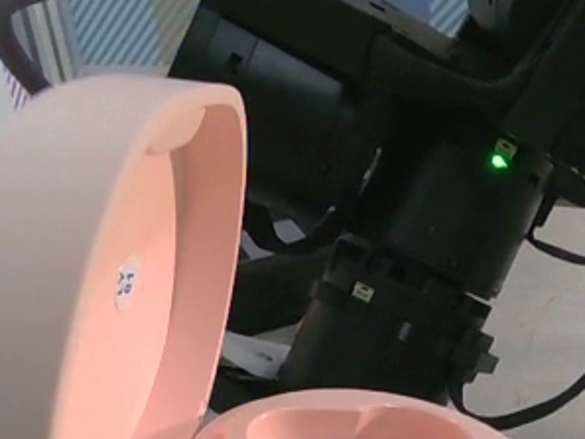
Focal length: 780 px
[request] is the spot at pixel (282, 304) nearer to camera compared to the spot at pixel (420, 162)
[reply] no
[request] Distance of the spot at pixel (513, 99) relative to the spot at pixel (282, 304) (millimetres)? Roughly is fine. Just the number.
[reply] 284
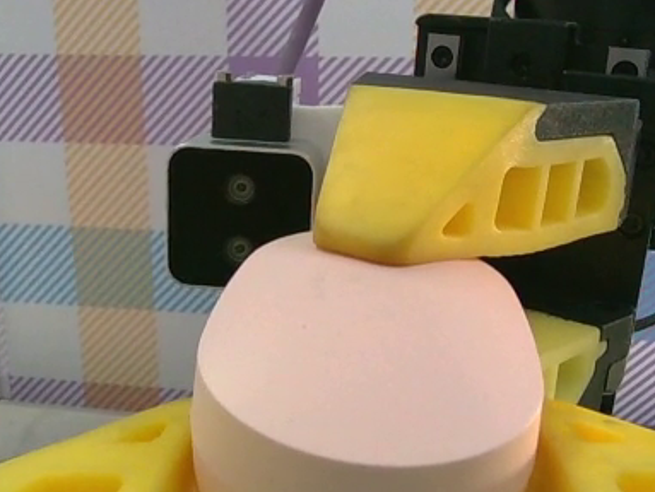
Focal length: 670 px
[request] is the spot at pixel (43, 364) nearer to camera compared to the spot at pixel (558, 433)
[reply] no
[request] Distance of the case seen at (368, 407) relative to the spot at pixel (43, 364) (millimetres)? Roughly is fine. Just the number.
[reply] 777
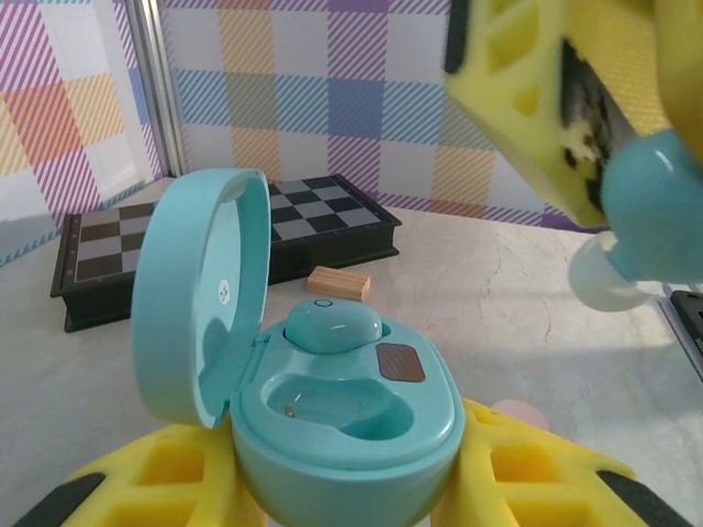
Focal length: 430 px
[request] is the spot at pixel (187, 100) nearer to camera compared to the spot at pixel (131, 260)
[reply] no
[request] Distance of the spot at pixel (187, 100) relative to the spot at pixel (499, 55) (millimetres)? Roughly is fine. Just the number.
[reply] 772
